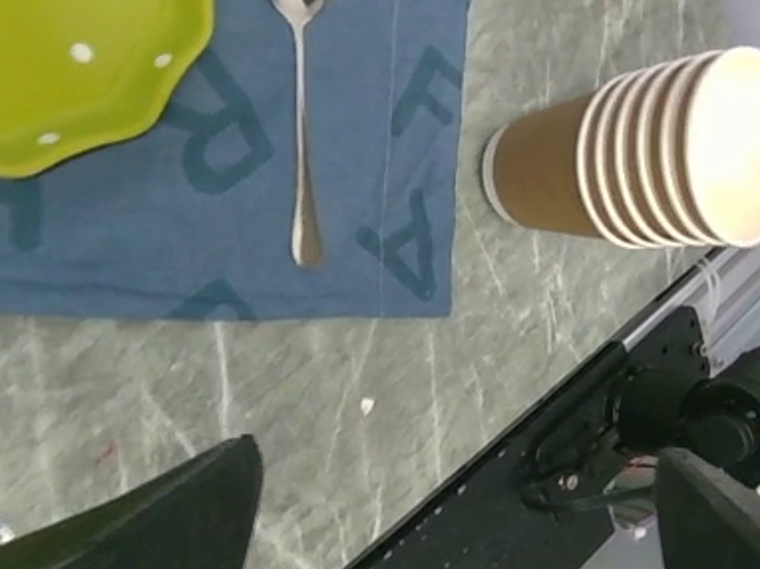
Suppose the yellow-green dotted plate at (x=30, y=18) moved straight down the image without any sideways drift. Would it end up in the right half of the frame? No.
Counting pixel columns from the left edge, does the tan cup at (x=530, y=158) come after the middle column? Yes.
Suppose two grippers wait at opposite side edges of the image. Which one, right or left, has the shorter reach to the tan cup? Right.
